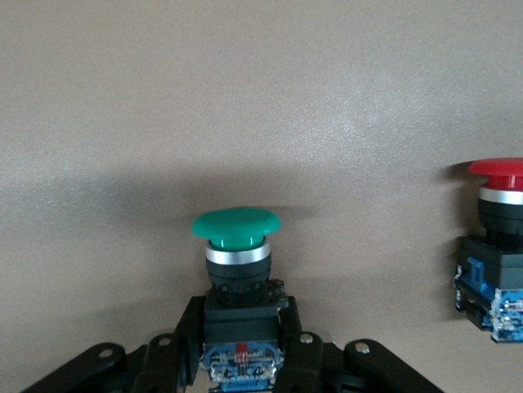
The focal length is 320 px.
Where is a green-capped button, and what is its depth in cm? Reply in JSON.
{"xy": [237, 228], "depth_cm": 12.8}
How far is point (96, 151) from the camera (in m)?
0.15
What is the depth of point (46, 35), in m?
0.15
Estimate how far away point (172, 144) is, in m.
0.15
